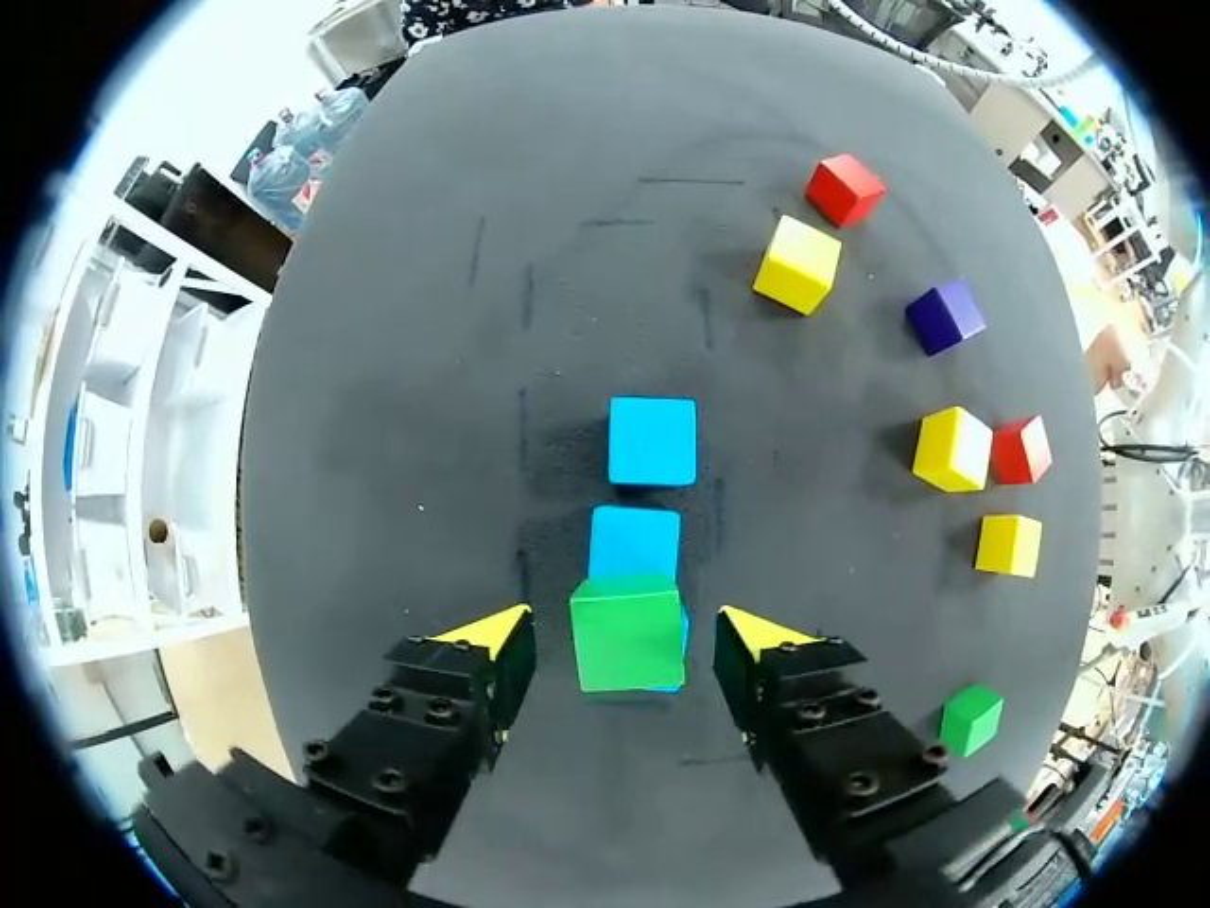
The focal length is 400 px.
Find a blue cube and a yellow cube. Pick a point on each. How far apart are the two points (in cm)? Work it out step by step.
Blue cube: at (653, 430), depth ≈ 13.7 cm
Yellow cube: at (796, 275), depth ≈ 14.4 cm
Difference in the image plane ≈ 9.3 cm
Depth difference = 14.4 − 13.7 = 0.7 cm
Straight-line distance = √(difference in the image plane² + depth difference²) = √(9.3² + 0.7²) = 9.3 cm
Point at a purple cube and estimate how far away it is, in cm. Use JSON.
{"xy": [948, 316], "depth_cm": 13.7}
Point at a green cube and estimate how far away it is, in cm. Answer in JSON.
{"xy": [624, 615], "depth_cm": 10.3}
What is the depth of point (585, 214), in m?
0.181
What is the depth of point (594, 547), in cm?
13.4
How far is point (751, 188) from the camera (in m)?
0.179
